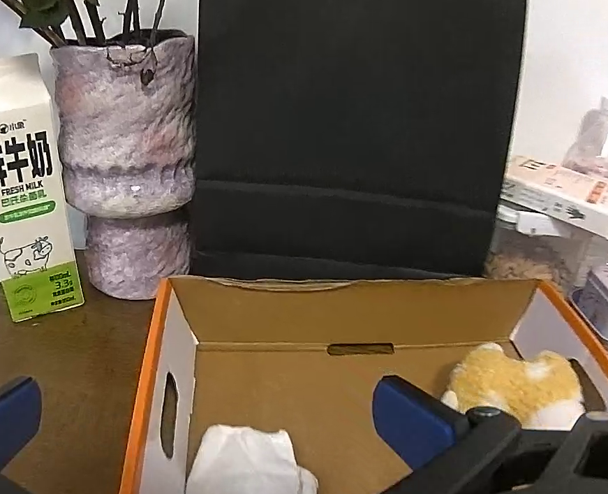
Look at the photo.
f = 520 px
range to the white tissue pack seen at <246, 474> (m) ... 0.299
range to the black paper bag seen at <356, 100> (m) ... 0.386
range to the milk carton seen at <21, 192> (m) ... 0.378
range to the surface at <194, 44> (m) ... 0.402
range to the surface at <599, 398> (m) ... 0.331
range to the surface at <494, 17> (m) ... 0.342
